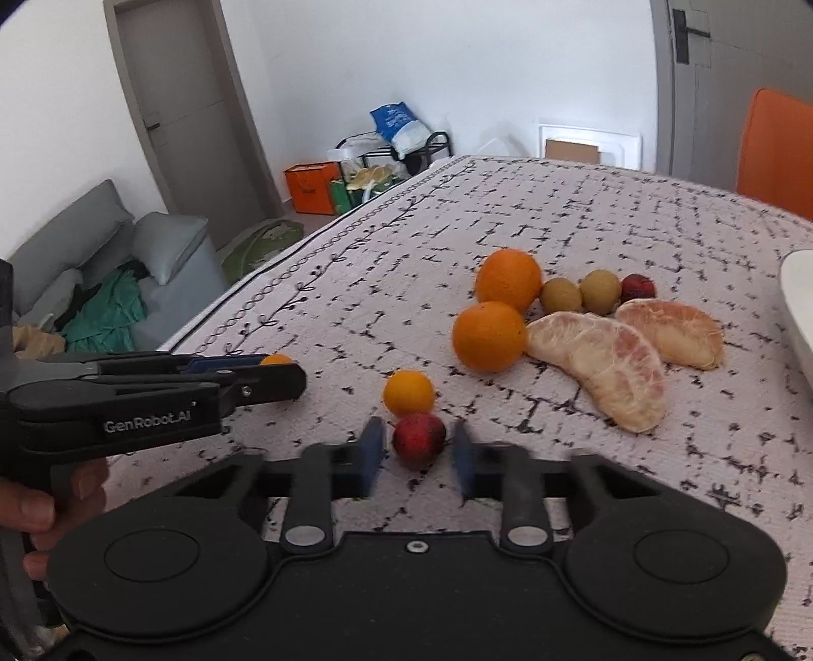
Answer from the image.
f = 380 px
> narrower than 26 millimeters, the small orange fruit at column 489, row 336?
no
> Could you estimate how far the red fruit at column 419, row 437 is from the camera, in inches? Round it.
Somewhere near 6 inches.
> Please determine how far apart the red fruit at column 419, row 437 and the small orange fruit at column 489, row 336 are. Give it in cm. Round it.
Straight line: 6 centimeters.
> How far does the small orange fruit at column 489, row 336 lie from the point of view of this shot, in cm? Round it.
Approximately 18 centimeters.
